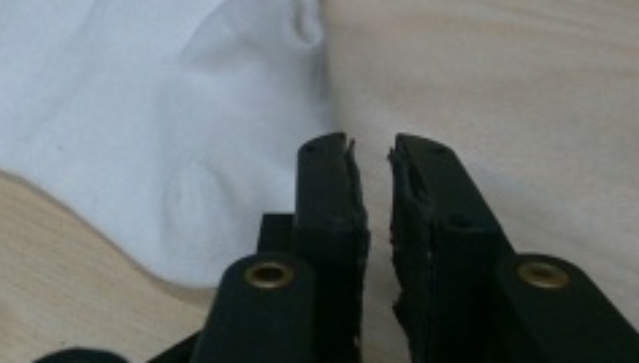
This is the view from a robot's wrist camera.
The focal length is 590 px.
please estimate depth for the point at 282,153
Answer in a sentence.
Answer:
Along the camera's viewing axis, the point at 282,153 is 4.3 inches out.
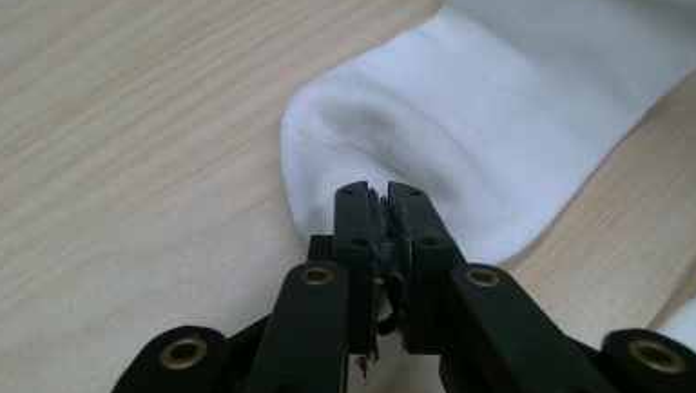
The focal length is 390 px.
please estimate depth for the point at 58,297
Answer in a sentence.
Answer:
Along the camera's viewing axis, the point at 58,297 is 4.2 inches out.
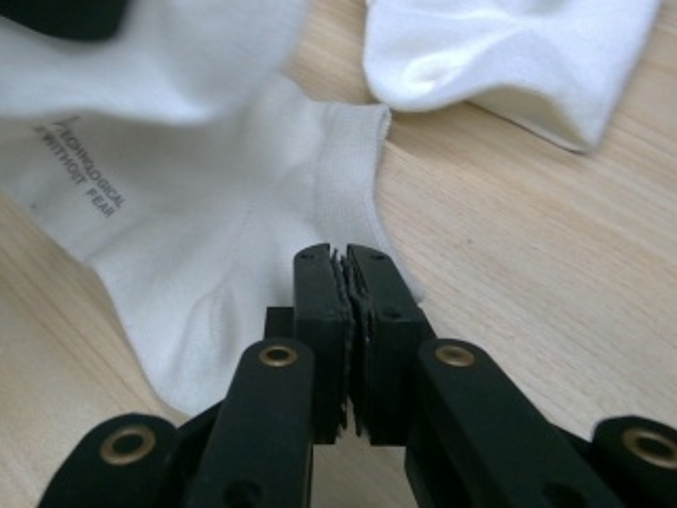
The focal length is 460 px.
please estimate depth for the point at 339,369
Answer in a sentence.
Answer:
Along the camera's viewing axis, the point at 339,369 is 3.0 inches out.
